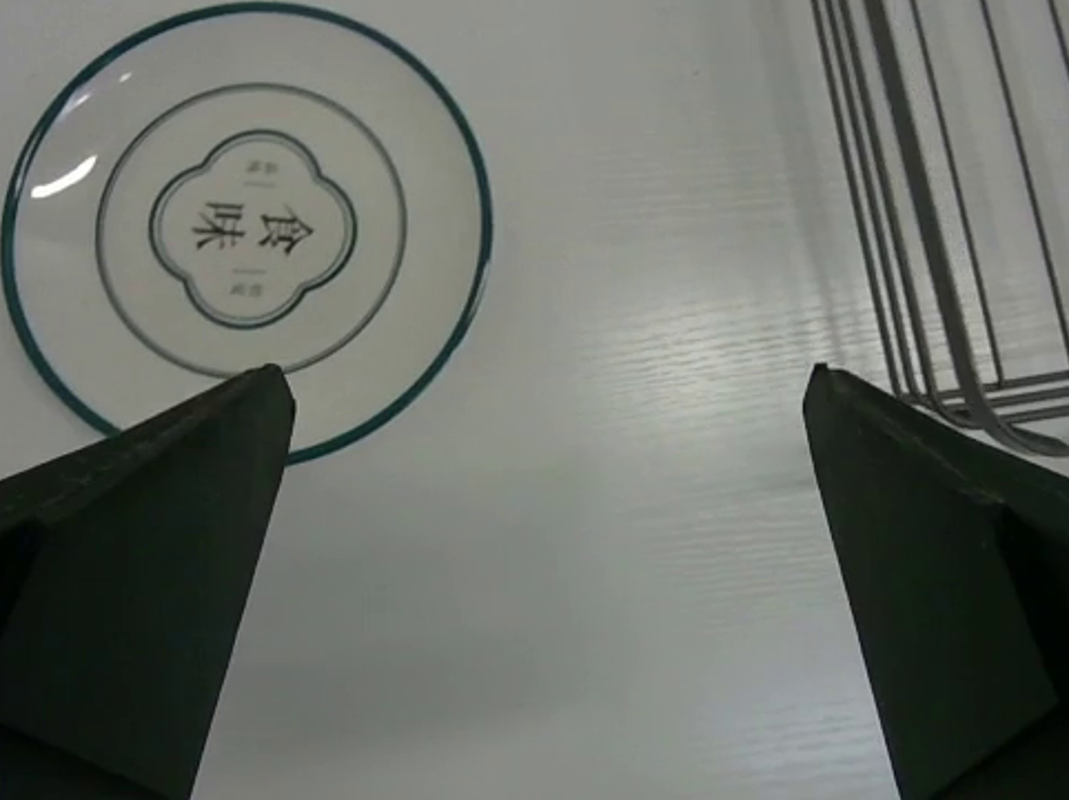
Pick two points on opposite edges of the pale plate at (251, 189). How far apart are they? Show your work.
Actual size ~ 18.6 cm
Opposite edges: (9, 189), (487, 261)
Size in the image = sqrt((487 - 9)**2 + (261 - 189)**2) = 483 px
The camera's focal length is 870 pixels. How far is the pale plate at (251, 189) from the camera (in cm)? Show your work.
Distance from the camera = focal length * actual size / size in the image = 870 * 18.6 / 483 = 33.5 cm
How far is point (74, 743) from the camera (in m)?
0.09
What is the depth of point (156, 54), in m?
0.35
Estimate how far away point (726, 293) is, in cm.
35.0
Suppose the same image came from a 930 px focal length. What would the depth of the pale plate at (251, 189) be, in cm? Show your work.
Distance from the camera = focal length * actual size / size in the image = 930 * 18.6 / 483 = 35.8 cm
